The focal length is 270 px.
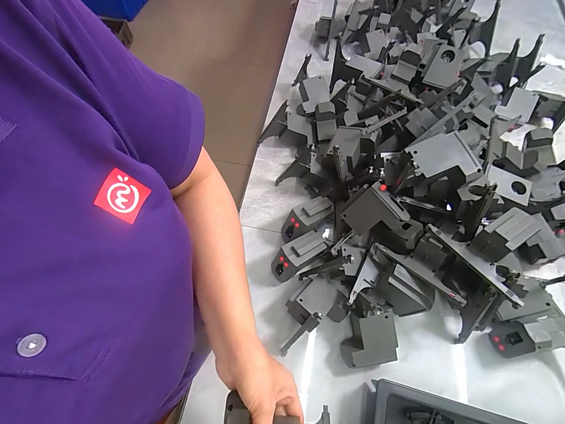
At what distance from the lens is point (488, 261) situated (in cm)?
36.5

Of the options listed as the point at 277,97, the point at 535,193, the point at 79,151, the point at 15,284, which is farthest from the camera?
the point at 277,97

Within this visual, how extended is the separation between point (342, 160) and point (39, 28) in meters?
0.407

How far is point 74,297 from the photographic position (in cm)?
16.3

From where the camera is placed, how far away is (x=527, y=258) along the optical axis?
50.0cm

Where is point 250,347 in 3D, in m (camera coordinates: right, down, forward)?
(-0.032, 0.134, 0.273)

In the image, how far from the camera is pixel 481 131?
0.583m

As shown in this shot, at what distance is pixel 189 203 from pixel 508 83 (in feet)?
2.665

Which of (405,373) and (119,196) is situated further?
(405,373)

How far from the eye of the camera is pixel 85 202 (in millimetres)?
166

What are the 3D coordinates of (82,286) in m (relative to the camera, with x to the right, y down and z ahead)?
(-0.121, 0.045, 0.166)

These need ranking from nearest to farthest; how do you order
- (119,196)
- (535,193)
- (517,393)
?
1. (119,196)
2. (517,393)
3. (535,193)

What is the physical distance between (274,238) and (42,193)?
1.298 ft

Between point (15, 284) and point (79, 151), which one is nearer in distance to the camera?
point (15, 284)

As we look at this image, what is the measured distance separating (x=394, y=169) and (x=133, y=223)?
39.0 centimetres

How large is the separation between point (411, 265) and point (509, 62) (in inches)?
22.59

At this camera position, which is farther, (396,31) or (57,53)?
(396,31)

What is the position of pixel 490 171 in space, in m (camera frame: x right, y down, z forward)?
(0.347, -0.067, 0.458)

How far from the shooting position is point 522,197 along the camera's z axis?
44.2cm

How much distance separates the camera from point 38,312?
0.492 ft

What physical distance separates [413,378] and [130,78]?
522 millimetres

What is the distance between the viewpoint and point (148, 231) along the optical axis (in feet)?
0.657

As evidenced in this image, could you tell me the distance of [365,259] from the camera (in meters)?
0.450
